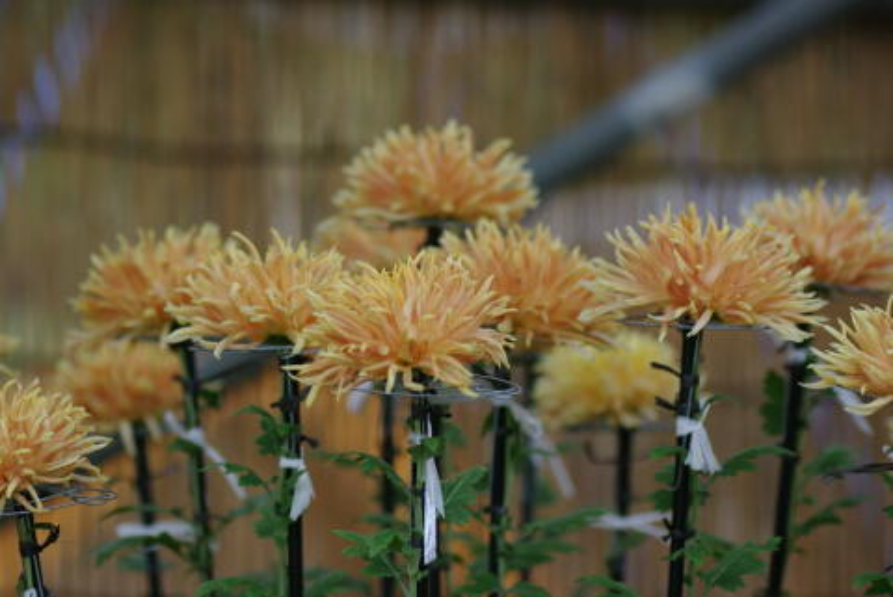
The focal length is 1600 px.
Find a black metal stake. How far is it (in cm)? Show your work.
Location: (196, 464)
Opposite edges: (186, 343), (211, 594)
Size in the image = √((211 - 186)² + (594 - 343)²) = 252 px
Physical size ≈ 21.4 cm
Depth = focal length · physical size / size in the image = 1600 · 21.4 / 252 = 135.9 cm
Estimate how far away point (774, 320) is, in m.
1.133
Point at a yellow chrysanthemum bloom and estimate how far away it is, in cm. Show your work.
Location: (709, 276)
Opposite edges: (596, 261), (823, 302)
Size in the image = √((823 - 596)² + (302 - 261)²) = 231 px
Physical size ≈ 16.3 cm
Depth = focal length · physical size / size in the image = 1600 · 16.3 / 231 = 112.9 cm
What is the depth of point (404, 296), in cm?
107.9
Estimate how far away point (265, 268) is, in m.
1.153
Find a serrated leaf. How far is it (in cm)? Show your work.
Location: (462, 495)
Opposite edges: (449, 521), (479, 467)
Size in the image = √((479 - 449)² + (521 - 467)²) = 62 px
Physical size ≈ 4.4 cm
Depth = focal length · physical size / size in the image = 1600 · 4.4 / 62 = 113.5 cm
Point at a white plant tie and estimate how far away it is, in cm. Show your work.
Location: (430, 499)
Opposite edges: (426, 421), (432, 560)
Size in the image = √((432 - 426)² + (560 - 421)²) = 139 px
Physical size ≈ 9.7 cm
Depth = focal length · physical size / size in the image = 1600 · 9.7 / 139 = 111.7 cm
